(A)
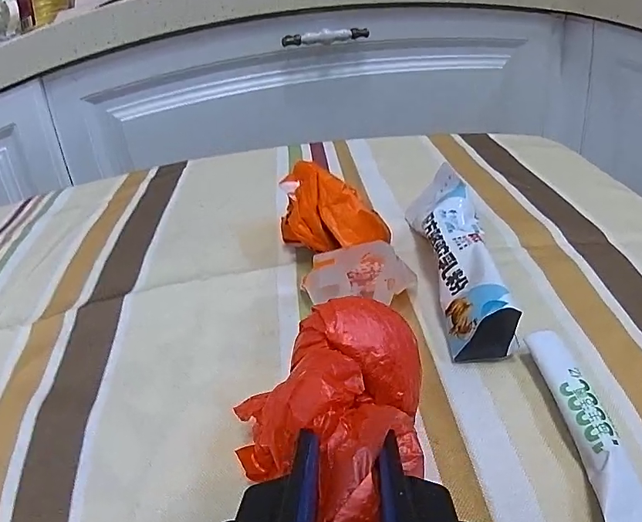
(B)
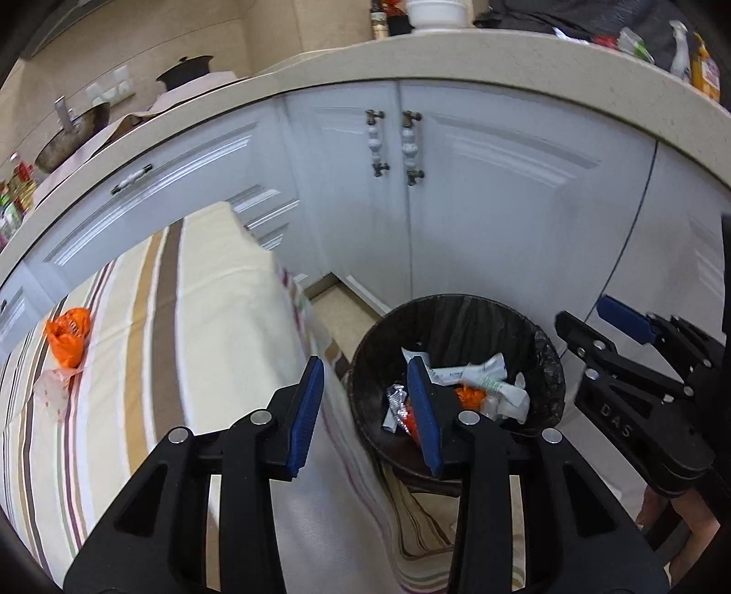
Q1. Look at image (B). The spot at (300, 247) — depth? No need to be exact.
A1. around 868 mm

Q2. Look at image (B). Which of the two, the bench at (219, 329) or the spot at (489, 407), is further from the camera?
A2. the spot at (489, 407)

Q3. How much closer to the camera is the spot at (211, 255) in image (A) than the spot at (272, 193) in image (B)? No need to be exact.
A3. 426 mm

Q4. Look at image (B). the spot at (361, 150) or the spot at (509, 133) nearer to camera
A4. the spot at (509, 133)

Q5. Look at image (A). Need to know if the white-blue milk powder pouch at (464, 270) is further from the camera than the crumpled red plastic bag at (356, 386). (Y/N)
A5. Y

